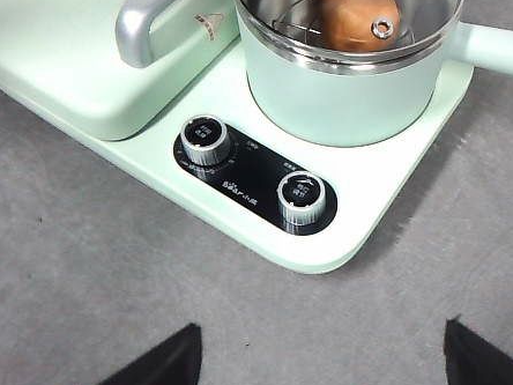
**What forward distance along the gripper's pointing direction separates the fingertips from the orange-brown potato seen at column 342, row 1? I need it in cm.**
around 27.3 centimetres

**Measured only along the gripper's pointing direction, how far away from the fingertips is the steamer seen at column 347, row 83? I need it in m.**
around 0.237 metres

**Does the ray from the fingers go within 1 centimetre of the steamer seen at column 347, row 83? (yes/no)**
no

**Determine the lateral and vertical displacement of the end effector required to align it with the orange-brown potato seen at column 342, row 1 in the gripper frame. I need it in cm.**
right: 1.3 centimetres; up: 7.8 centimetres

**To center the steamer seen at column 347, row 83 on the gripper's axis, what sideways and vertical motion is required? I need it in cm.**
right: 1.5 centimetres; up: 3.0 centimetres

